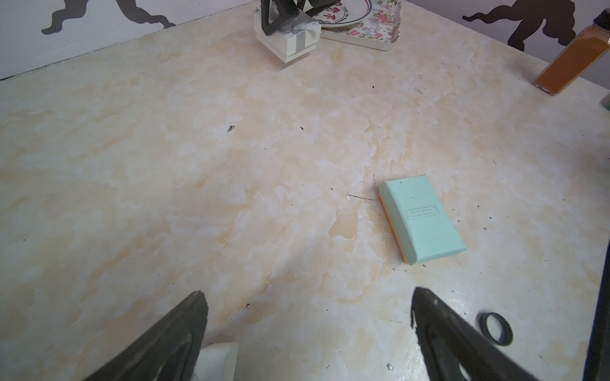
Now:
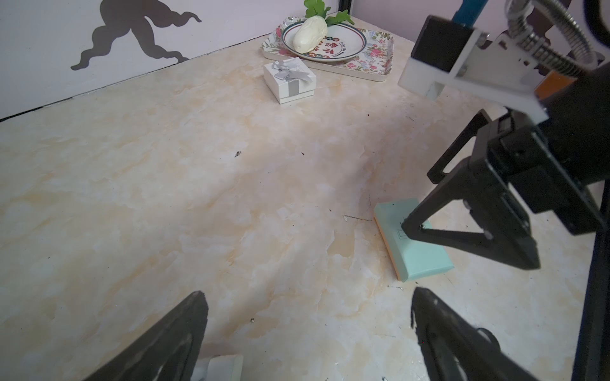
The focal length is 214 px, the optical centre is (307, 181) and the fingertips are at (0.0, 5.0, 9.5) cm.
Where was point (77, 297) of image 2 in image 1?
[57, 281]
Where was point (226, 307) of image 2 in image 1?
[219, 292]
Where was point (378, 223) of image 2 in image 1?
[384, 202]
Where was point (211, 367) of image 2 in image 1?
[203, 357]
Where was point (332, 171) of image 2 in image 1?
[333, 147]
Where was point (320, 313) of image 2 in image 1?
[321, 298]
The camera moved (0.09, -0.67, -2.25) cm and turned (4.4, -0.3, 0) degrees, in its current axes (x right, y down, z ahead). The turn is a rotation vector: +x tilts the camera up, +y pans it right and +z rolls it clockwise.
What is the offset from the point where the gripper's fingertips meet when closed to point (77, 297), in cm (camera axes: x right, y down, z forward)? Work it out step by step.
In image 1: (57, 281)
Lens distortion: small
Without the rotation = (57, 281) rotated by (-4.4, 0.3, 0) degrees = (50, 301)
Shift in x = 50 - 77 = -27 px
Pixels from centre = 50 - 307 = -257 px
Depth = (focal length * move right - pixels from centre * move ahead) / shift = (214 * 0.09 - (-257) * (-2.25)) / (-27) = (19.26 - 578.25) / (-27) = -558.99 / (-27) = 20.7 cm
Right of the camera: about -22.3 cm
Down from the camera: about 10.5 cm
From the fingertips = (right, down, depth) - fingertips = (-22.3, 10.5, 20.7) - (0.0, 5.0, 9.5) = (-22.3, 5.5, 11.2) cm
Between the fingers? no
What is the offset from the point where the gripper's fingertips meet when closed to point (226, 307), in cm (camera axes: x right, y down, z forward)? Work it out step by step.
In image 1: (219, 292)
Lens distortion: small, but non-square pixels can throw off triangulation
Depth: about 20.6 cm
Right of the camera: about -7.9 cm
Down from the camera: about 11.4 cm
From the fingertips = (right, down, depth) - fingertips = (-7.9, 11.4, 20.6) - (0.0, 5.0, 9.5) = (-7.9, 6.4, 11.1) cm
Between the fingers? no
